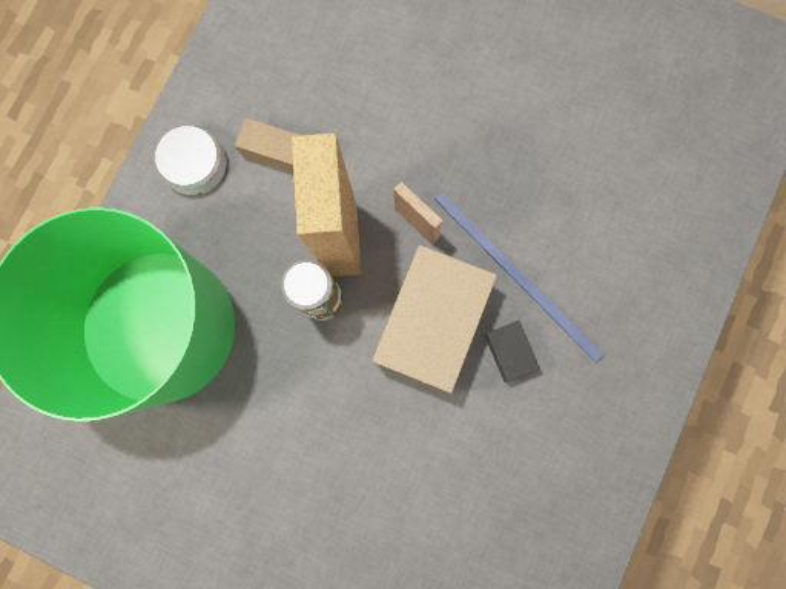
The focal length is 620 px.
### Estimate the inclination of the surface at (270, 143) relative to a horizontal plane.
about 0°

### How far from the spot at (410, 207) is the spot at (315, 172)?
about 179 millimetres

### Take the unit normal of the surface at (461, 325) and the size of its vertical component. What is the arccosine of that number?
about 0°

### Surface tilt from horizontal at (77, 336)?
about 85°

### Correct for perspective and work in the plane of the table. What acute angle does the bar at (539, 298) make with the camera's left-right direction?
about 47°

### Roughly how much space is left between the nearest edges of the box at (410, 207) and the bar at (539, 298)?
about 31 millimetres

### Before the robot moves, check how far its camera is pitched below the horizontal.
about 82°

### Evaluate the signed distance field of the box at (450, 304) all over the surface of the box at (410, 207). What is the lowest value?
about 20 millimetres

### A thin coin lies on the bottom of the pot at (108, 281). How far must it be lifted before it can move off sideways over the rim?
about 170 millimetres

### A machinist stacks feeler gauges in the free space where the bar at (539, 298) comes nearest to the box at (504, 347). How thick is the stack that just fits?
about 36 millimetres

